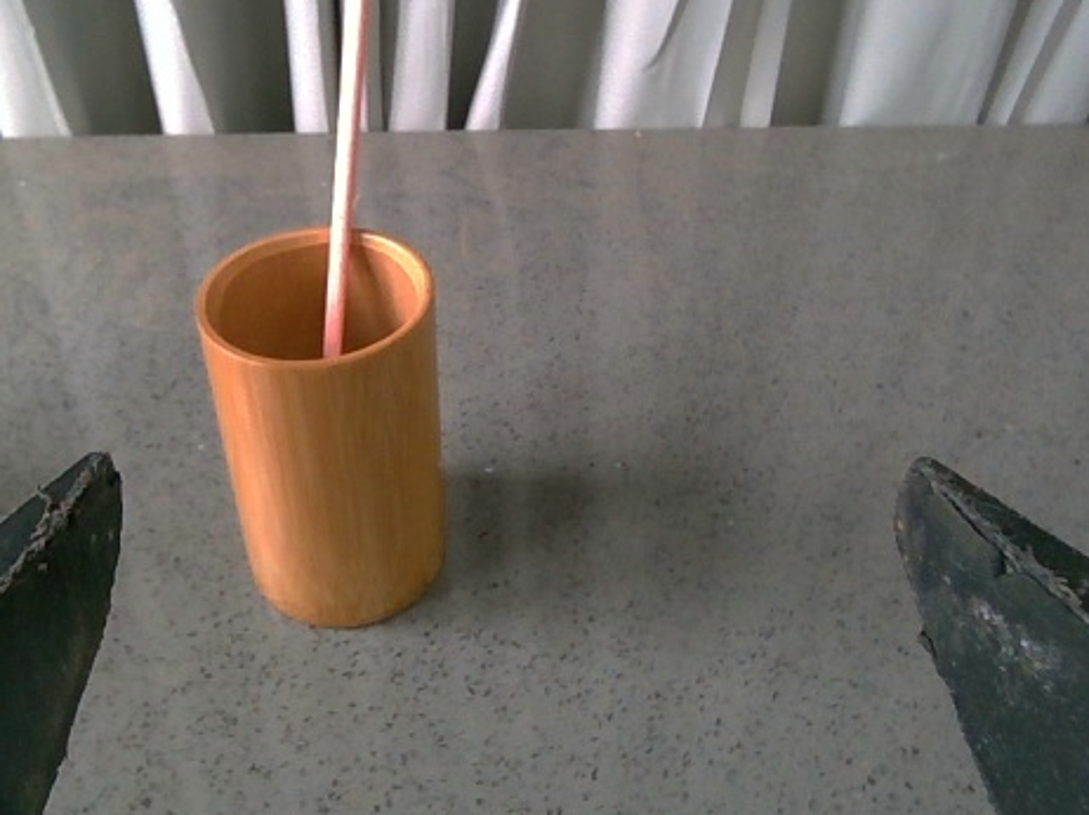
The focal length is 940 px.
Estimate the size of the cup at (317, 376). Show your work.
True size: about 14.8 cm
Endpoints: (310, 229), (331, 624)
Size in the image = sqrt((331 - 310)^2 + (624 - 229)^2) = 396 px
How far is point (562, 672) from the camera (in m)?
0.34
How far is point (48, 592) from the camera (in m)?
0.08
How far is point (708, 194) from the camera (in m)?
0.63
